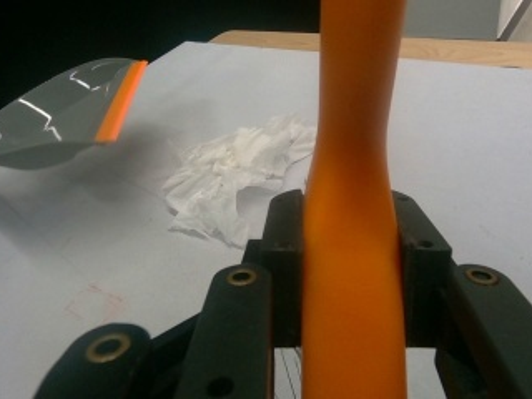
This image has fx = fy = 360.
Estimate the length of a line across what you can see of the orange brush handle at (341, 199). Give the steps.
Real span ~ 2.1 cm
Edges: (306, 199), (391, 199)
Span in pixels = 391 - 306 = 85 px
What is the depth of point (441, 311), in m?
0.076
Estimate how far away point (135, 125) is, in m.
0.465
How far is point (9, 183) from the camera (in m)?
0.429
